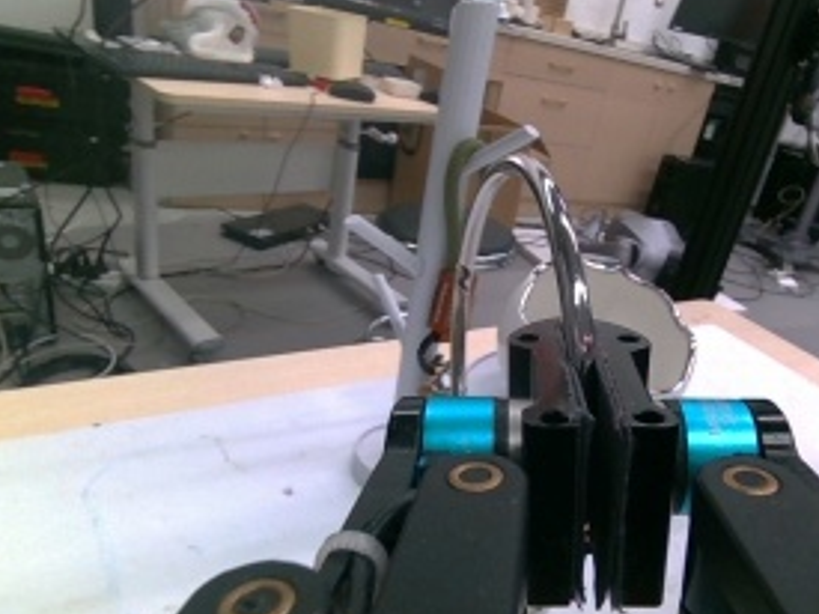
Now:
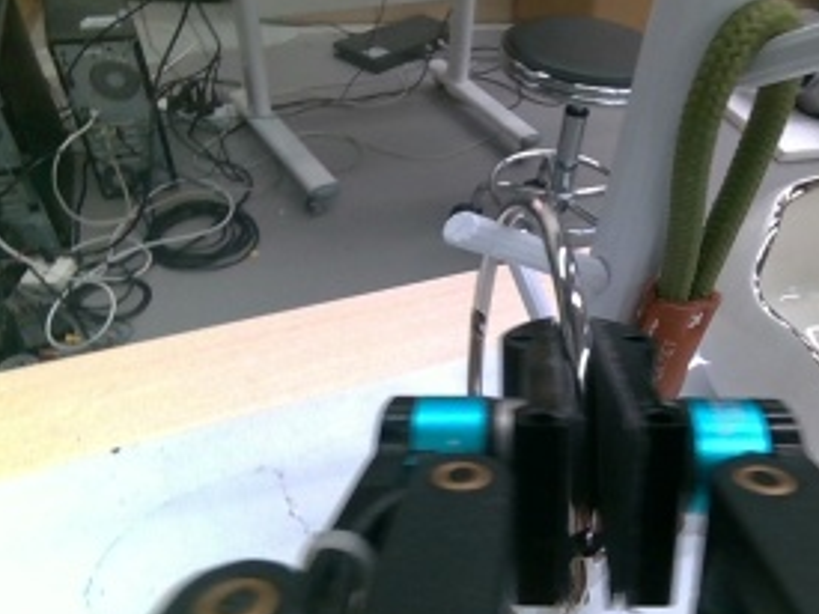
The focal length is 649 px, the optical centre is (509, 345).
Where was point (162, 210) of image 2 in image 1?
[38, 361]
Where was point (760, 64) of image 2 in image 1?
[469, 164]
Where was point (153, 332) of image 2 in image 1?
hidden
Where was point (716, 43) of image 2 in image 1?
[452, 156]
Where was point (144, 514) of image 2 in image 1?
[119, 459]
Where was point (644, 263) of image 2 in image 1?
[436, 258]
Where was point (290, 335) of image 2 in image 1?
[215, 375]
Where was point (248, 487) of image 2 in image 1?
[193, 446]
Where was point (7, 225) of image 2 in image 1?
out of view
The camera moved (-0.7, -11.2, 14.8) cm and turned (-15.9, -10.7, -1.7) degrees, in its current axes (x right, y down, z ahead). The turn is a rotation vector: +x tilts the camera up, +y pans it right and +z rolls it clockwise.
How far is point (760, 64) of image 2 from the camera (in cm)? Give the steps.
Match in image 1: (469, 164)
Lens distortion: small
With the camera's turn undone = (469, 164) rotated by (15.9, 10.7, 1.7) degrees = (603, -55)
Shift in x = 603 - 760 = -157 px
Pixels from centre = 603 - 509 = 94 px
Depth = (focal length * move right - pixels from centre * move ahead) / shift = (649 * (-0.7) - 94 * 14.8) / (-157) = (-454.3 - 1391.2) / (-157) = -1845.5 / (-157) = 11.8 cm
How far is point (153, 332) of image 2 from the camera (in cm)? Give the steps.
Match in image 1: hidden, so can't triangulate
Estimated depth ~ 116.4 cm
